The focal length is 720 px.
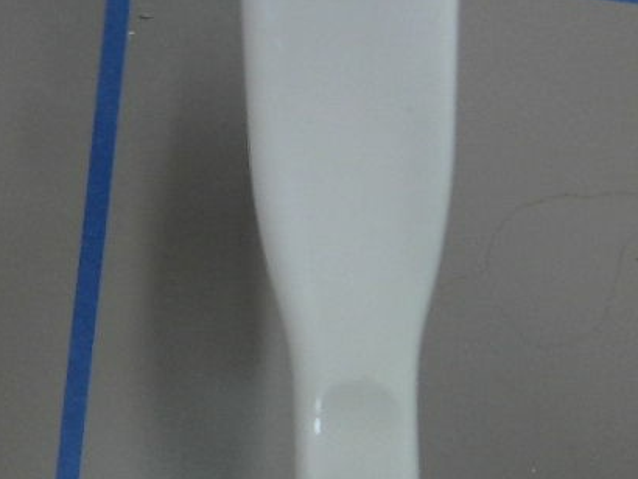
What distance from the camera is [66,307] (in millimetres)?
308

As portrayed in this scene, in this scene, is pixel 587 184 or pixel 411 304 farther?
pixel 587 184

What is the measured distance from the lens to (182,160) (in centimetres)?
30.7

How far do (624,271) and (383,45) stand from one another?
0.260m

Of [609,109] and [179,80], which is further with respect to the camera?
[609,109]

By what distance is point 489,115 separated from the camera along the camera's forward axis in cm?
32.0

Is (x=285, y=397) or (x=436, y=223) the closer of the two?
(x=436, y=223)

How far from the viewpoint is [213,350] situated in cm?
31.6

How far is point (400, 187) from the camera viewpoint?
11.6cm

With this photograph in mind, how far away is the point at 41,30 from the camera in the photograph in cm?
29.5

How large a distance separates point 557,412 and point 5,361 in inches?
9.78

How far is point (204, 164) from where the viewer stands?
0.308 metres

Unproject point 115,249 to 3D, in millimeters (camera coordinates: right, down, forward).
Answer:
(-88, 4, 308)

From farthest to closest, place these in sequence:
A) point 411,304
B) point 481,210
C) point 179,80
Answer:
1. point 481,210
2. point 179,80
3. point 411,304

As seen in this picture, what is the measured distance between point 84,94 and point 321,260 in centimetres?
21.8

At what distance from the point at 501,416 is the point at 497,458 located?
2.0cm

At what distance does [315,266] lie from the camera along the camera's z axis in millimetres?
118

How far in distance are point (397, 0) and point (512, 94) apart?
222mm

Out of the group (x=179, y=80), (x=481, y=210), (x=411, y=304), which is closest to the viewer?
(x=411, y=304)

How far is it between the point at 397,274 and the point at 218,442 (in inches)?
8.93

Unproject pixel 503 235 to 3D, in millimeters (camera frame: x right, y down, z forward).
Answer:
(83, -2, 326)

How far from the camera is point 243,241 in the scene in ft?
1.027

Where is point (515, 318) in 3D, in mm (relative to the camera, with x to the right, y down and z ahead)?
(89, 36, 331)
